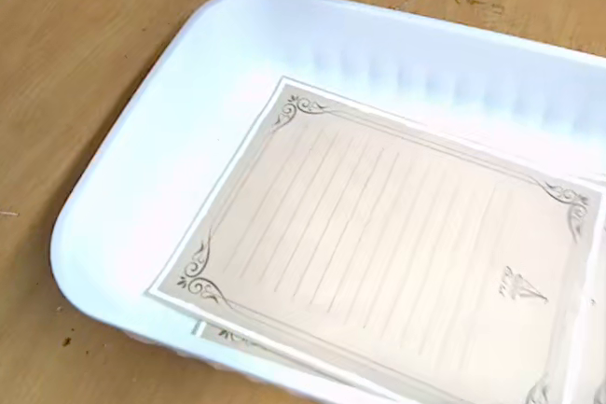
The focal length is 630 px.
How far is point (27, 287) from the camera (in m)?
0.39
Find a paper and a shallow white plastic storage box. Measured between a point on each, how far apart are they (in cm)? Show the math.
Paper: pixel (381, 250), depth ≈ 39.9 cm
Shallow white plastic storage box: pixel (586, 114), depth ≈ 42.8 cm
Offset across the image ≈ 16.3 cm
Depth offset = 42.8 - 39.9 = 2.9 cm
Straight-line distance = sqrt(offset across the image^2 + depth offset^2) = sqrt(16.3^2 + 2.9^2) = 16.6 cm
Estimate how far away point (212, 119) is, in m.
0.44
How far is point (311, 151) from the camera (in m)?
0.44
